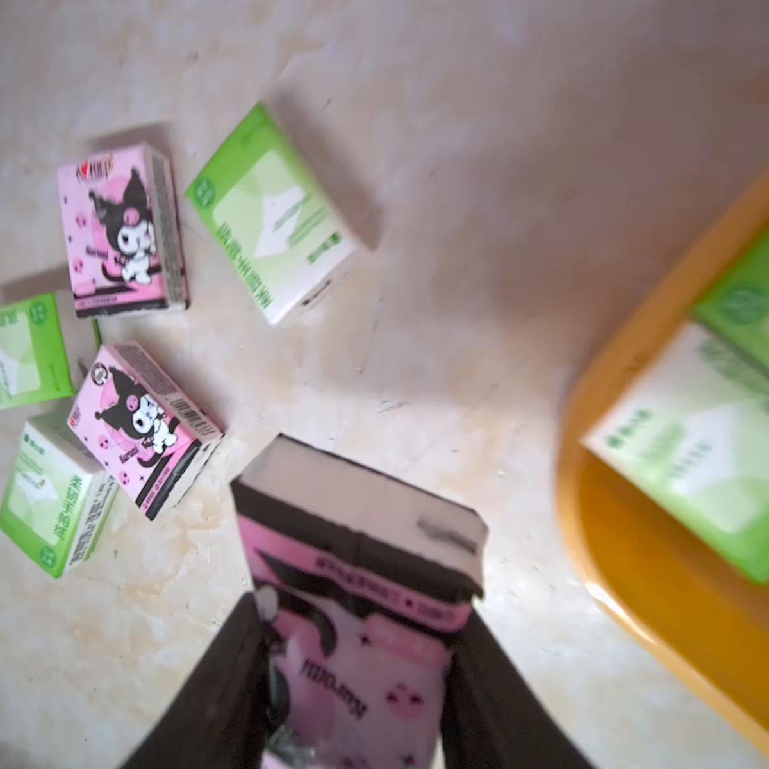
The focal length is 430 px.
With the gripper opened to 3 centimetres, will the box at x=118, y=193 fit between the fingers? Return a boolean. False
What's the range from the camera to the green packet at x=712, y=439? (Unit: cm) The green packet at x=712, y=439 sits about 14.1 centimetres away.
